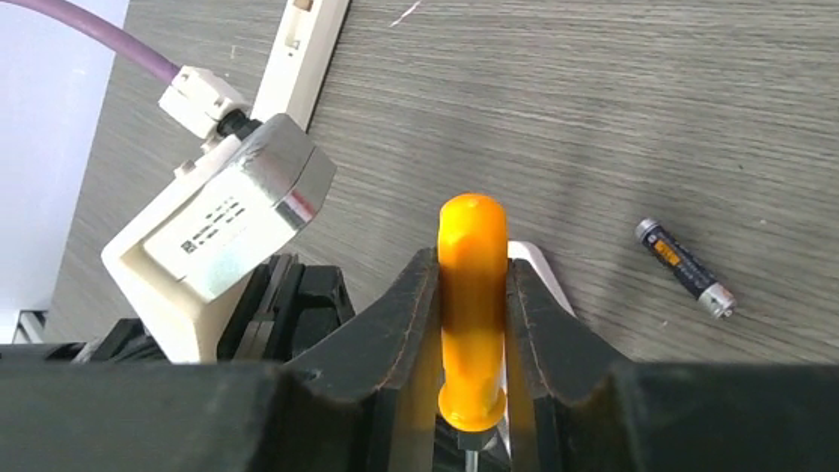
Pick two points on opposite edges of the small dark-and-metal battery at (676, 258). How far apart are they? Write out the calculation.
Actual span ≈ 4.4 cm
Opposite edges: (640, 222), (731, 313)
Span in pixels = √((731 - 640)² + (313 - 222)²) = 129 px
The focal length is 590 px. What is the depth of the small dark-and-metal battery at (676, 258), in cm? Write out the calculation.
Depth = focal length · actual span / span in pixels = 590 · 4.4 / 129 = 20.1 cm
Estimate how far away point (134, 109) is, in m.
0.539
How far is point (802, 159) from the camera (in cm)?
19.3
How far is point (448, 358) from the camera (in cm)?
14.8
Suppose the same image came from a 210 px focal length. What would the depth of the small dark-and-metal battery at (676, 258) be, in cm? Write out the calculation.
Depth = focal length · actual span / span in pixels = 210 · 4.4 / 129 = 7.2 cm
